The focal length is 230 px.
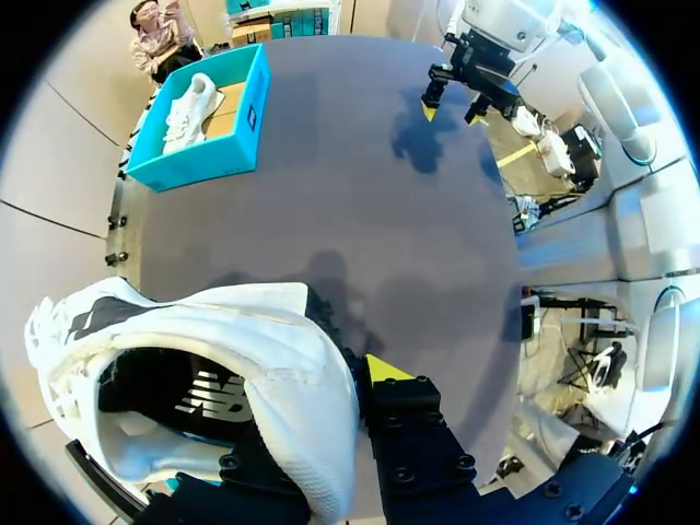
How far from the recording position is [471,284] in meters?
0.474

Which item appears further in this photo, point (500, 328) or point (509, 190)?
point (509, 190)

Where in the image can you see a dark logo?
[109,315]

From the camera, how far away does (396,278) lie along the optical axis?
0.461 meters

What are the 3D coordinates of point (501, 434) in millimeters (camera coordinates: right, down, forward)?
(459, 501, 440)

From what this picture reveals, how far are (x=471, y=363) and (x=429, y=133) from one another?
585 millimetres

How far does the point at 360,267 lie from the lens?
0.457m

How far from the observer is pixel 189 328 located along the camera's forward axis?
68 millimetres

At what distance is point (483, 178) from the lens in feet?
1.671

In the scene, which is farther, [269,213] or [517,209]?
[517,209]

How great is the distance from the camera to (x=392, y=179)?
483mm

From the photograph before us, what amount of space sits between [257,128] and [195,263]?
1.124 feet

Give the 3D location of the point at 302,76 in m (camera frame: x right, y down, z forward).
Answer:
(-0.137, -0.572, 0.504)

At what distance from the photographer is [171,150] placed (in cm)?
37.7

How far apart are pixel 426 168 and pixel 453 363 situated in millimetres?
457

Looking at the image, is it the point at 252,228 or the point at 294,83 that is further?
the point at 294,83

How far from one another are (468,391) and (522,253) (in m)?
0.632

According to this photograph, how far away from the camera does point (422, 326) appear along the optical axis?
0.455 meters
